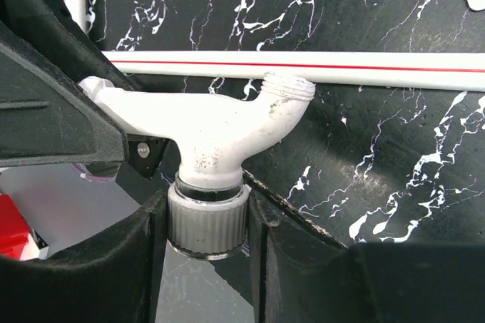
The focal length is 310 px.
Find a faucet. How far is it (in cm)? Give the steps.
Location: (222, 128)
Edge pixels: (197, 93), (201, 258)
Size in pixels = sqrt((201 - 197)**2 + (258 - 93)**2) = 165 px
Actual size ~ 6.9 cm
Depth = focal length * actual size / size in pixels = 310 * 6.9 / 165 = 13.0 cm
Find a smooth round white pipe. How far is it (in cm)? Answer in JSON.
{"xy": [447, 71], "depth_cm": 21.0}
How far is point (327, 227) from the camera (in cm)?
29.4
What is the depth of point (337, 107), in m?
0.271
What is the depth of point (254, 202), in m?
0.128
